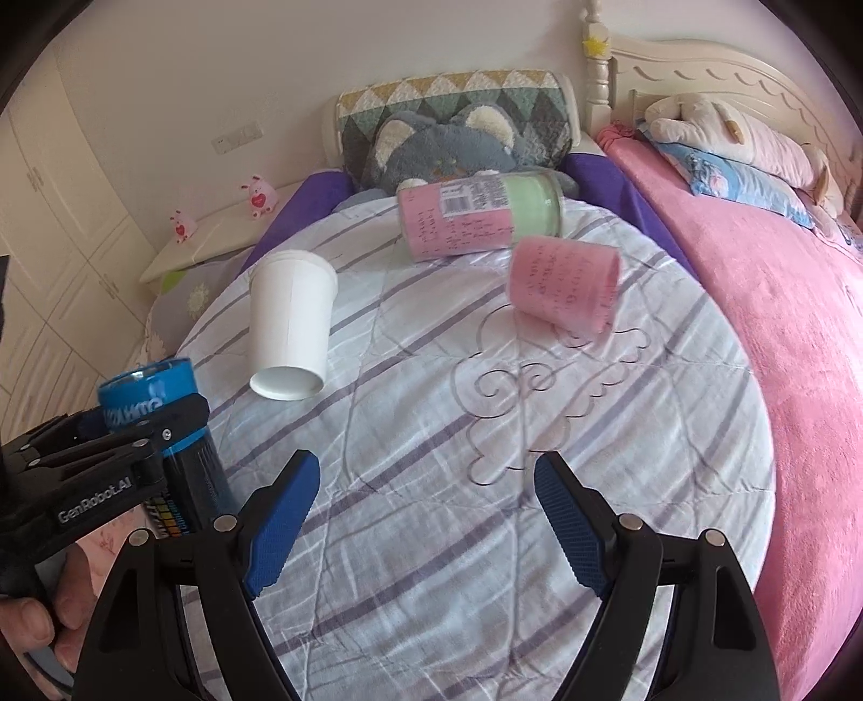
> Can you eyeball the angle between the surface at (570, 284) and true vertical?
~40 degrees.
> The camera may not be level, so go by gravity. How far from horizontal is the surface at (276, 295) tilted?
~17 degrees.
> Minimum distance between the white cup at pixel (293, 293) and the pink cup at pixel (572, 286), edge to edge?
~12.3 cm.
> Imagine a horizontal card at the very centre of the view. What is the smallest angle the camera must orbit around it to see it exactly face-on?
~38 degrees.
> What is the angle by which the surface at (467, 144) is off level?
~51 degrees.
